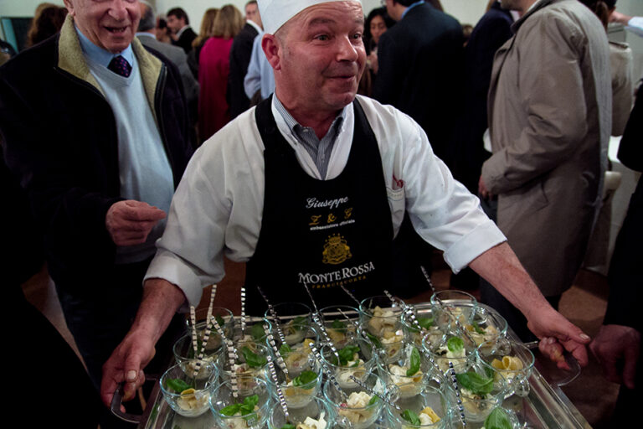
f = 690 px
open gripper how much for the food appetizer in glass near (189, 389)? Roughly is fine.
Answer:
7 centimetres.
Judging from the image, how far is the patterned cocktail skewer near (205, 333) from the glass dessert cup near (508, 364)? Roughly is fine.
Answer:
44 centimetres.
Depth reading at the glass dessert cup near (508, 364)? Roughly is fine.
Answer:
98 centimetres.
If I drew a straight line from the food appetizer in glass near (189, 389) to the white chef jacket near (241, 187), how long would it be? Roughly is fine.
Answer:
34 centimetres.
